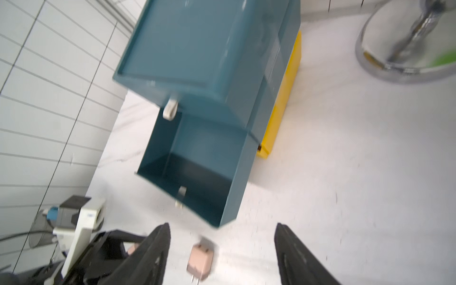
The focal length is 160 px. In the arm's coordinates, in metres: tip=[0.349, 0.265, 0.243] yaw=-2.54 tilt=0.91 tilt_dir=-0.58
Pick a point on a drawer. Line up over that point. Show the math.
Drawer: pixel (200, 153)
Where the gripper would land: (279, 215)
Error right in the picture ≈ -0.116 m
Error up in the picture ≈ 0.096 m
Picture right, in the arm's axes = (cos(yaw), sin(yaw)) = (cos(-2.54), sin(-2.54)) = (-0.824, -0.566)
Picture up, in the arm's axes = (-sin(yaw), cos(yaw)) = (0.566, -0.824)
Move = error right · picture right + error up · picture up = -0.116 · (-0.824, -0.566) + 0.096 · (0.566, -0.824) = (0.150, -0.013) m
New position = tip + move = (0.349, 0.265) + (0.150, -0.013) = (0.499, 0.252) m
Distance to move = √(0.150² + (-0.013)²) = 0.151 m
Already lined up (within 0.02 m)? 0.151 ≥ 0.02, so no
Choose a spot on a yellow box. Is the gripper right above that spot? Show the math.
Yellow box: pixel (265, 149)
Where the gripper would land: (279, 215)
Error right in the picture ≈ -0.006 m
Error up in the picture ≈ 0.102 m
Picture right, in the arm's axes = (cos(yaw), sin(yaw)) = (cos(-2.54), sin(-2.54)) = (-0.824, -0.566)
Picture up, in the arm's axes = (-sin(yaw), cos(yaw)) = (0.566, -0.824)
Move = error right · picture right + error up · picture up = -0.006 · (-0.824, -0.566) + 0.102 · (0.566, -0.824) = (0.063, -0.081) m
New position = tip + move = (0.349, 0.265) + (0.063, -0.081) = (0.412, 0.184) m
Distance to move = √(0.063² + (-0.081)²) = 0.103 m
Lined up (within 0.02 m)? 0.103 ≥ 0.02, so no
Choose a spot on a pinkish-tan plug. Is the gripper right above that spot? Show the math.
Pinkish-tan plug: pixel (201, 254)
Where the gripper would land: (279, 215)
Error right in the picture ≈ -0.148 m
Error up in the picture ≈ -0.068 m
Picture right, in the arm's axes = (cos(yaw), sin(yaw)) = (cos(-2.54), sin(-2.54)) = (-0.824, -0.566)
Picture up, in the arm's axes = (-sin(yaw), cos(yaw)) = (0.566, -0.824)
Move = error right · picture right + error up · picture up = -0.148 · (-0.824, -0.566) + (-0.068) · (0.566, -0.824) = (0.083, 0.140) m
New position = tip + move = (0.349, 0.265) + (0.083, 0.140) = (0.432, 0.405) m
Distance to move = √(0.083² + 0.140²) = 0.163 m
Lined up (within 0.02 m)? 0.163 ≥ 0.02, so no
